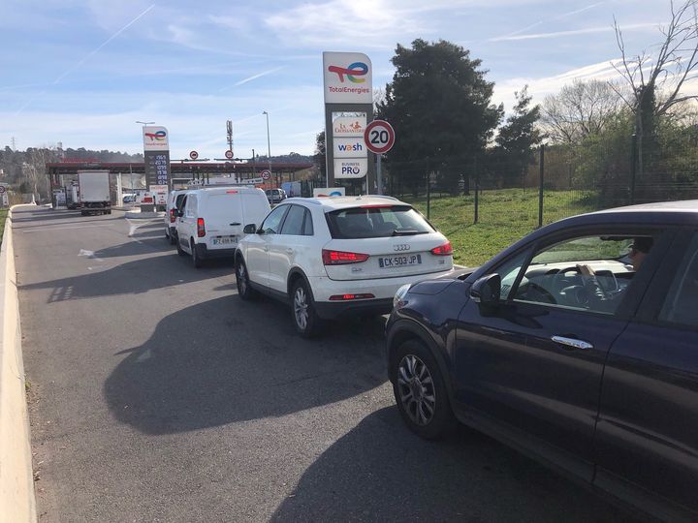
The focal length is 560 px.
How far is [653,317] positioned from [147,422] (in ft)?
12.5

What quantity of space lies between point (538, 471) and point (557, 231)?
1.59 m

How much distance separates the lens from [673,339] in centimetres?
237

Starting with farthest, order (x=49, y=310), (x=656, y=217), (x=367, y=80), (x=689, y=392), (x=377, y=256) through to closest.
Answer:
(x=367, y=80) → (x=49, y=310) → (x=377, y=256) → (x=656, y=217) → (x=689, y=392)

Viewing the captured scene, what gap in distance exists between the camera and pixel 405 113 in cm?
4144

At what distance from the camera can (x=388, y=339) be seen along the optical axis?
4.47m

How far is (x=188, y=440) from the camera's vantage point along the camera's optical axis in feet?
13.9

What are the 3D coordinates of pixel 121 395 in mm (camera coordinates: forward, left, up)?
(5223, 2108, -1245)

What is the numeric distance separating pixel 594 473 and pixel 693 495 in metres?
0.49

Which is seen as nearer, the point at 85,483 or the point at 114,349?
the point at 85,483

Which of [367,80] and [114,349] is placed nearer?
[114,349]

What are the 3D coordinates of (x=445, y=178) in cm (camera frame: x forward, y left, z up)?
(1950, -334, 287)

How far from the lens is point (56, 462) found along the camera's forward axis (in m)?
4.00

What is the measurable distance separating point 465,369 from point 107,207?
4852 centimetres

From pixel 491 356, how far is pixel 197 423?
98.4 inches

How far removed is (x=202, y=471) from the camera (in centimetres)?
379

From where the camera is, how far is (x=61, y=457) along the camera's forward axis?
13.3 feet

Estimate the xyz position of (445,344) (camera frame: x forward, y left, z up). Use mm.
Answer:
(3748, -642, -552)

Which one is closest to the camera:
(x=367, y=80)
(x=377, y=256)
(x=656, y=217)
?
(x=656, y=217)

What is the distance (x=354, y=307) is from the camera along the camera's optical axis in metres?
6.20

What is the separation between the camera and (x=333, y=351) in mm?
6340

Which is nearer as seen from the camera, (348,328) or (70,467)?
(70,467)

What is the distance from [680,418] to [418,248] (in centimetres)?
423
